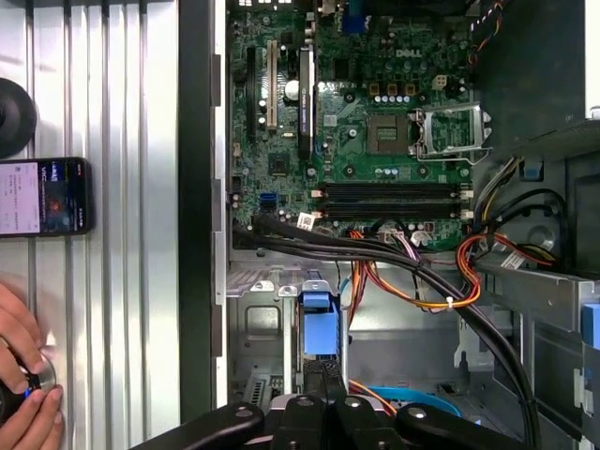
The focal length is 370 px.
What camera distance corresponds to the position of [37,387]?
37.0cm

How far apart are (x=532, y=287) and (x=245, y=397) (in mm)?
264

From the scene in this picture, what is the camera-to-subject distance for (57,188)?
0.376 metres

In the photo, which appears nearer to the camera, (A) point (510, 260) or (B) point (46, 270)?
(A) point (510, 260)

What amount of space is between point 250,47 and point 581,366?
37.8cm

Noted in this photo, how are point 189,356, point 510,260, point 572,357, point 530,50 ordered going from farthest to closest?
point 510,260
point 530,50
point 572,357
point 189,356

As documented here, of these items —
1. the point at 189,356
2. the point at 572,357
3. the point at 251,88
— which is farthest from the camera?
the point at 251,88

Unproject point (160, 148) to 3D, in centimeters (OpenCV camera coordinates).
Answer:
(-14.8, -8.5, 39.2)

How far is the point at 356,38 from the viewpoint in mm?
379

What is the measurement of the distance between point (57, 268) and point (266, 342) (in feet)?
0.775

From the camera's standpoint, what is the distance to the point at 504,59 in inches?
12.96

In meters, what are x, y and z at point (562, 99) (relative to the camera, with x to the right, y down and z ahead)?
(0.186, -0.091, 0.259)

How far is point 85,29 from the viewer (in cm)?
39.0

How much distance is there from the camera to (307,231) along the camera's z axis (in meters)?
0.307

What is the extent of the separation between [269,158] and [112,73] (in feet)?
0.636

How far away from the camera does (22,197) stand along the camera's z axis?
14.82 inches

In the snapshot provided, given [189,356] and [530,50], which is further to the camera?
[530,50]

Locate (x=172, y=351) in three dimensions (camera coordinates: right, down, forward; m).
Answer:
(-0.135, 0.130, 0.392)

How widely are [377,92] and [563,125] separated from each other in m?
0.171

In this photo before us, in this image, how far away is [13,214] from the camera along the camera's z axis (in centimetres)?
37.7

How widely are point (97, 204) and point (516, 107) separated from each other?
41.4 centimetres

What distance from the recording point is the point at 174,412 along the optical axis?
15.44 inches

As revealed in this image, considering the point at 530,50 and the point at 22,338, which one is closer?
the point at 530,50
